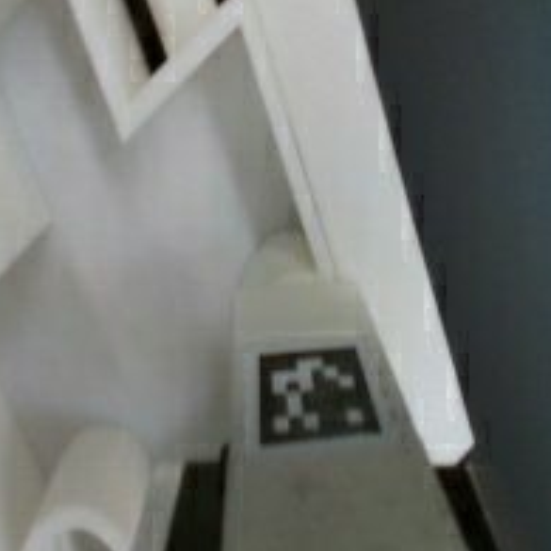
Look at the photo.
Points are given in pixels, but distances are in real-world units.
[request] Please give distance of the spot at pixel (224, 182) from the spot at pixel (100, 15).
[reply] My estimate is 4.3 cm.
[request] what depth is the spot at pixel (224, 182) at
[reply] I'd say 13.5 cm.
[request] Okay, the spot at pixel (32, 193) versus the spot at pixel (100, 15): which one's closer to the camera?
[reply] The spot at pixel (100, 15) sits closer.
